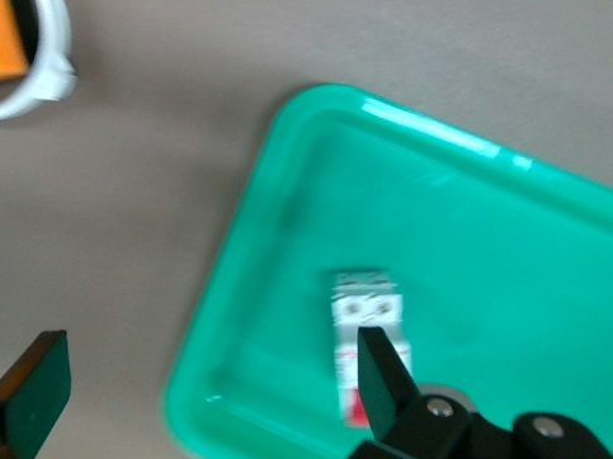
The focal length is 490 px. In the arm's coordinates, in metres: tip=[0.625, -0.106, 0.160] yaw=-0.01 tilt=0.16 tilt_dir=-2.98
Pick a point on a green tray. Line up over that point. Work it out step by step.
Green tray: pixel (517, 260)
Spot straight below the gripper: (260, 225)
Offset right in the picture ≈ 0.156 m
Offset up in the picture ≈ -0.025 m
Picture right, in the arm's axes = (cos(yaw), sin(yaw)) = (cos(-0.01), sin(-0.01)) = (1.000, -0.010)
Picture up, in the arm's axes = (-sin(yaw), cos(yaw)) = (0.010, 1.000)
Move = offset right × picture right + offset up × picture up = 0.156 × (1.000, -0.010) + (-0.025) × (0.010, 1.000) = (0.156, -0.027) m
Goal = tip + move = (0.625, -0.106) + (0.156, -0.027) = (0.781, -0.133) m
Distance to move = √(0.156² + (-0.027)²) = 0.158 m
Already lined up (within 0.02 m)? 0.158 ≥ 0.02, so no
